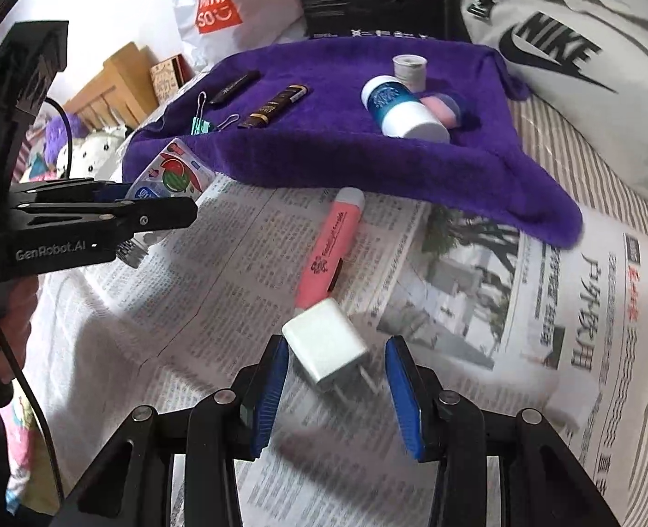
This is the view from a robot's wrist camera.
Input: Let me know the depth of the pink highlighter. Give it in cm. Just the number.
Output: 14.3
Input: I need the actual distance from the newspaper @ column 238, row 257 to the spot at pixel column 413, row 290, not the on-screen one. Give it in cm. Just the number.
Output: 10.3
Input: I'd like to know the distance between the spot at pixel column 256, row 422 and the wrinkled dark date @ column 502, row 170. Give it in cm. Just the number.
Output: Wrinkled dark date not found.
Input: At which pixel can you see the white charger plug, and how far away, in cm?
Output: column 326, row 345, 10.5 centimeters
